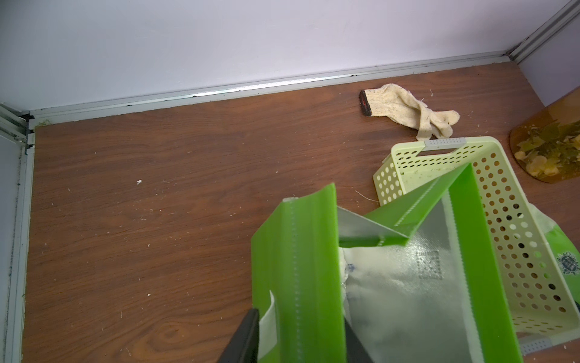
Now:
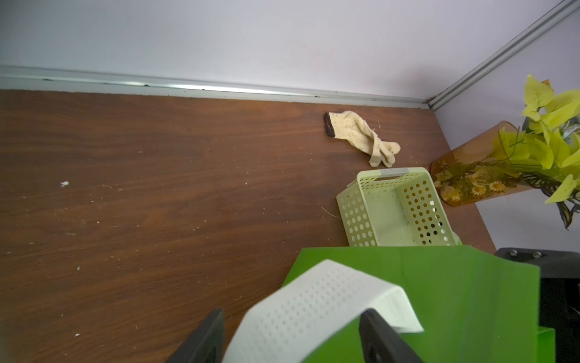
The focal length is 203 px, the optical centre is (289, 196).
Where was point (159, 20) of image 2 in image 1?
[193, 37]
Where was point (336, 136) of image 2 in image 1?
[373, 114]
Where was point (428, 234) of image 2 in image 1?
[498, 220]
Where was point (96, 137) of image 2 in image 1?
[158, 144]
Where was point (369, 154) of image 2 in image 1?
[416, 129]
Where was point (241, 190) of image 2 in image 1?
[272, 178]
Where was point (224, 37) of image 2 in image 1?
[248, 37]
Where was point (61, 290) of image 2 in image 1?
[138, 261]
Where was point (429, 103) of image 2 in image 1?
[510, 55]
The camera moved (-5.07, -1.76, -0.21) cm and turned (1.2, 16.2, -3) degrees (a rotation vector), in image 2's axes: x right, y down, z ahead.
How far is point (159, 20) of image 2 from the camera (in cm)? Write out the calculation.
In image 1: (193, 37)
Lens distortion: small, but non-square pixels can throw off triangulation
Estimated depth ≈ 29.1 cm
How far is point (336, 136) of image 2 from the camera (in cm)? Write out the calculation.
In image 1: (373, 114)
Lens distortion: small
Without the rotation = (373, 114) rotated by (-1.2, -16.2, 3) degrees = (315, 127)
Disparity in x = 315 − 336 = -21 px
Pixels from centre = 315 − 289 = 26 px
Depth = (focal length × move right − pixels from centre × move ahead) ÷ disparity = (203 × (-5.07) − 26 × (-0.21)) ÷ (-21) = (-1029.21 − (-5.46)) ÷ (-21) = -1023.75 ÷ (-21) = 48.8 cm
